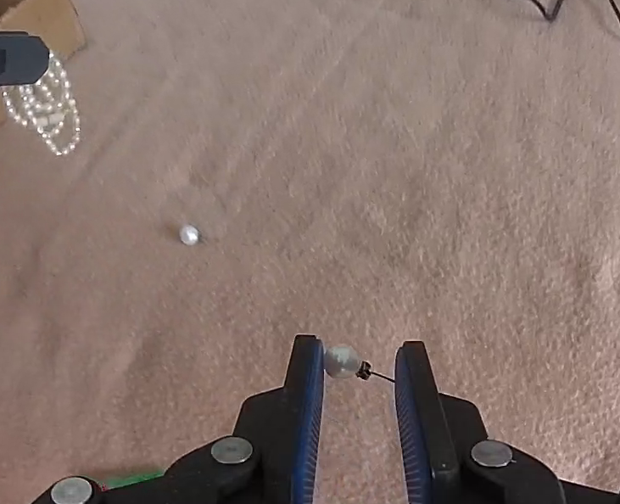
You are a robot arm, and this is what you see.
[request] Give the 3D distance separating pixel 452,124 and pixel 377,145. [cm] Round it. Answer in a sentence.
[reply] The straight-line distance between pixel 452,124 and pixel 377,145 is 4 centimeters.
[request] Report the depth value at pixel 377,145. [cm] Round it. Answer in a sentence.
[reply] The image puts pixel 377,145 at a depth of 26 centimeters.
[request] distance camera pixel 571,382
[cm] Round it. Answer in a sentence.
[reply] Looking through the camera, pixel 571,382 is about 18 centimeters away.
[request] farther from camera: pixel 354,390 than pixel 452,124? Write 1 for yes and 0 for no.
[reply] 0
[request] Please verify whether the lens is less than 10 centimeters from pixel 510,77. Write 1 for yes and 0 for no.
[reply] 0
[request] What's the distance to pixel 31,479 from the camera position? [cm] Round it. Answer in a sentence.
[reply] In this image, the depth of pixel 31,479 is roughly 19 centimeters.
